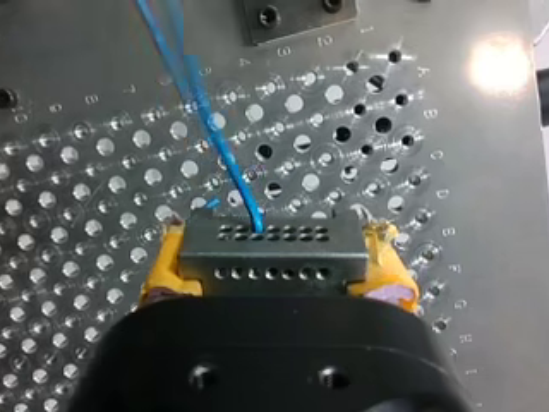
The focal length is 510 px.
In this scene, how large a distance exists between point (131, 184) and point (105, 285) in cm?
6.2

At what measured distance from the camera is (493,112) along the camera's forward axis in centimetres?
26.7

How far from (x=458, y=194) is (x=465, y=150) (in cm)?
2.4

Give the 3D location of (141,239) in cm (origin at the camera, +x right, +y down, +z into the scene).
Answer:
(-7.3, 1.9, 28.5)

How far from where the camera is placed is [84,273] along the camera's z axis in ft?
0.96

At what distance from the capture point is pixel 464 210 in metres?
0.28

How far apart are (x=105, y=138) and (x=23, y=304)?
0.11 metres

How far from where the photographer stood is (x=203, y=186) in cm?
27.6

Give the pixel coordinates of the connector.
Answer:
(270, 258)

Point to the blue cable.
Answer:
(205, 110)

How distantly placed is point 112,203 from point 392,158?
153mm

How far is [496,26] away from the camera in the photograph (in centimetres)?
25.8

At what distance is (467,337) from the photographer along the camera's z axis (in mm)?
296

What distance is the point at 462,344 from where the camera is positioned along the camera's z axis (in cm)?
29.7

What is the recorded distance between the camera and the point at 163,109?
268 millimetres

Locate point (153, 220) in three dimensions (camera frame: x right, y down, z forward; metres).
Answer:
(-0.066, 0.008, 0.282)
